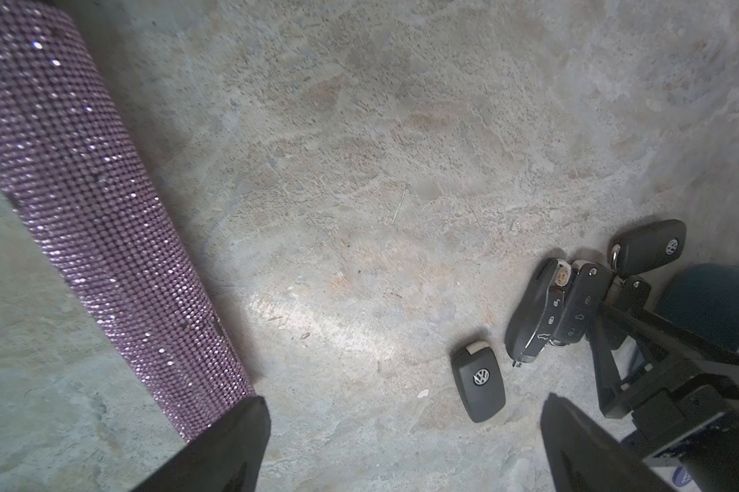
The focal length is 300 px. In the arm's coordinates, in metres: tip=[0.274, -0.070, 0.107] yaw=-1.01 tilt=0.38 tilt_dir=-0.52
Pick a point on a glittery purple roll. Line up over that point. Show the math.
Glittery purple roll: at (69, 175)
Spot straight below the gripper: (354, 281)
Gap right in the picture: about -0.100 m
Gap up in the picture: about 0.066 m
Picture right, in the arm's axes = (cos(yaw), sin(yaw)) = (cos(-1.01), sin(-1.01)) = (0.532, -0.847)
Picture up, in the arm's axes = (-sin(yaw), cos(yaw)) = (0.847, 0.532)
Move = gap right * picture right + gap up * picture up = -0.100 * (0.532, -0.847) + 0.066 * (0.847, 0.532) = (0.003, 0.120) m
Target = tip + move = (0.274, -0.070) + (0.003, 0.120) = (0.277, 0.050) m
Length of the move = sqrt(0.003^2 + 0.120^2) = 0.120 m
Lined up before moving (within 0.02 m)? 0.120 >= 0.02, so no
